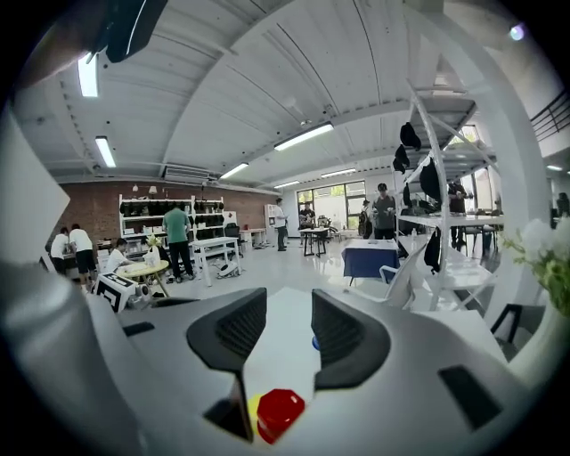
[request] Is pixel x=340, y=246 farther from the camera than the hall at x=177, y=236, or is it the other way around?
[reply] pixel x=340, y=246
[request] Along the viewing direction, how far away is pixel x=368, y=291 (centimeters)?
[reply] 102.0 cm
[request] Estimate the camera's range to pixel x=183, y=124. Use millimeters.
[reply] 1667 mm
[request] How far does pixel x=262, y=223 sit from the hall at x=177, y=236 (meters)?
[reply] 3.803 m
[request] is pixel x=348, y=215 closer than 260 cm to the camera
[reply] no
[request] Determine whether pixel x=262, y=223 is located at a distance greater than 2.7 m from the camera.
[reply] yes
